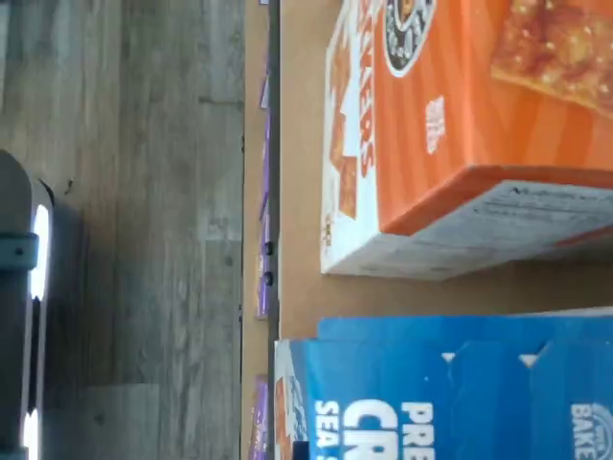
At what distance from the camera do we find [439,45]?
0.493 feet

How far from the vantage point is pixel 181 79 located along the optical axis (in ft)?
3.60

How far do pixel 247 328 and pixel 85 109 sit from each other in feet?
1.64

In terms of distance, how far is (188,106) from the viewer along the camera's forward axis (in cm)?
108.9

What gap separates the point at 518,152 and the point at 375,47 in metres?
0.10

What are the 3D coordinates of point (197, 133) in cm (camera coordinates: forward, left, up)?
(108.2, 21.9, 19.9)

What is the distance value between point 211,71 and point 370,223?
3.170 feet

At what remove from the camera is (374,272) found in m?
0.31

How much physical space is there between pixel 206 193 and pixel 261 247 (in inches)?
9.84

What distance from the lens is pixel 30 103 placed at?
1044 mm

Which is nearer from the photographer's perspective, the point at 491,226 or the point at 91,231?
the point at 491,226

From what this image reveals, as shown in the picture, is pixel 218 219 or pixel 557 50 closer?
pixel 557 50

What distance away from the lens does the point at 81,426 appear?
0.96 metres

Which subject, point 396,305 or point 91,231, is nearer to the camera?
point 396,305

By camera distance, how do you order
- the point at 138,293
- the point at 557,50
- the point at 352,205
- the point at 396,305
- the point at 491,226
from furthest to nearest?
1. the point at 138,293
2. the point at 396,305
3. the point at 352,205
4. the point at 491,226
5. the point at 557,50

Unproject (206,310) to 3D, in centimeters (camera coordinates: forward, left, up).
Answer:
(102.7, 19.3, -12.5)

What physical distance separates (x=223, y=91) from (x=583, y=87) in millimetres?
1031

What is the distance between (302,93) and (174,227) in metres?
0.74

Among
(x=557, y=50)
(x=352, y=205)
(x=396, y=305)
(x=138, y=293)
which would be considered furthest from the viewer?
(x=138, y=293)

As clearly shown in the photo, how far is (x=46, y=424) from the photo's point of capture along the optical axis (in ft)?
3.13

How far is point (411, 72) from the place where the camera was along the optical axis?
172mm

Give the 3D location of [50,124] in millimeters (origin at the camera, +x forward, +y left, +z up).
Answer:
(1043, 474, 208)

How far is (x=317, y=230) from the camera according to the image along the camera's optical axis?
1.109 ft
